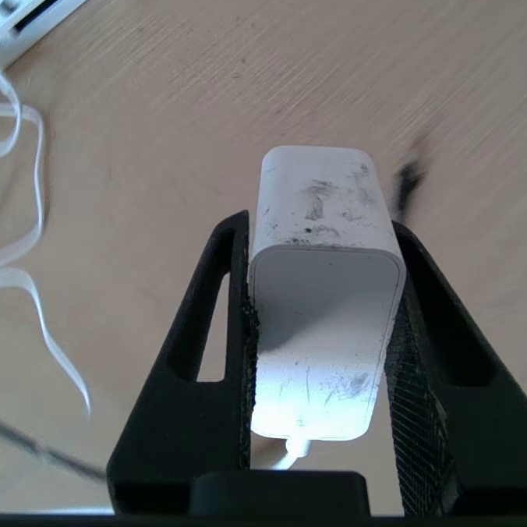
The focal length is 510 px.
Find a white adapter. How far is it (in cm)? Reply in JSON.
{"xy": [328, 270], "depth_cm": 9.5}
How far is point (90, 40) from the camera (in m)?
0.372
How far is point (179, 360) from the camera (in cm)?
8.5
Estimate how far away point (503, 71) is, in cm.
37.0
